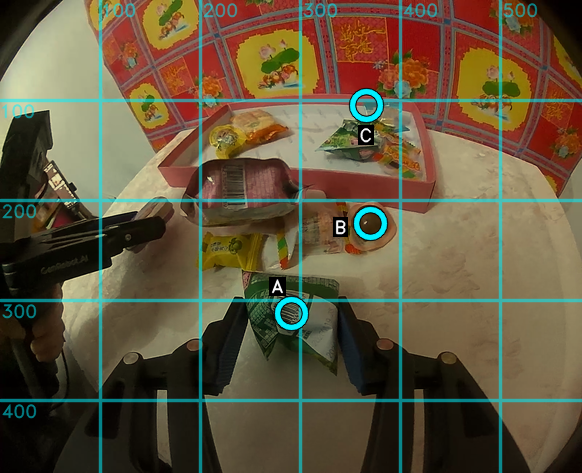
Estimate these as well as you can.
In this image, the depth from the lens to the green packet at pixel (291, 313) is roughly 98 millimeters.
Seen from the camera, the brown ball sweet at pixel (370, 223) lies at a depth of 144 millimeters.
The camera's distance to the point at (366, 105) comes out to 221 millimeters.
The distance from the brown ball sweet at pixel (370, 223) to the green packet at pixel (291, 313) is 84 millimeters.
